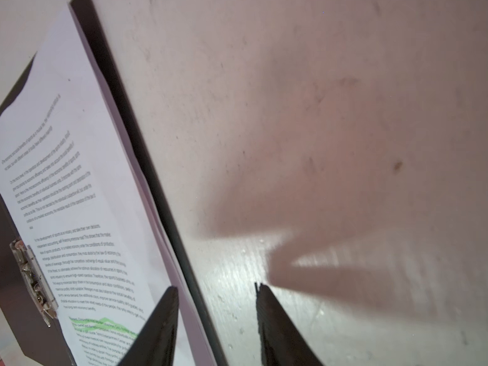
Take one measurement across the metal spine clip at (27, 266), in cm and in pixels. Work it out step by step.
Physical size ~ 10.4 cm
Endpoints: (15, 239), (52, 318)
Size in pixels = sqrt((52 - 15)**2 + (318 - 239)**2) = 87 px
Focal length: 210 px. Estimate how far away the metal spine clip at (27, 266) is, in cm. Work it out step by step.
Distance from the camera = focal length * physical size / size in pixels = 210 * 10.4 / 87 = 25.1 cm
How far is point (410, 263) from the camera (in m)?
0.074
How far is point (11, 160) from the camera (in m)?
0.207
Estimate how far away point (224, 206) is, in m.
0.105
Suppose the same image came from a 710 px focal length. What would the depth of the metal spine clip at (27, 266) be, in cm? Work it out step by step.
Distance from the camera = focal length * physical size / size in pixels = 710 * 10.4 / 87 = 84.9 cm
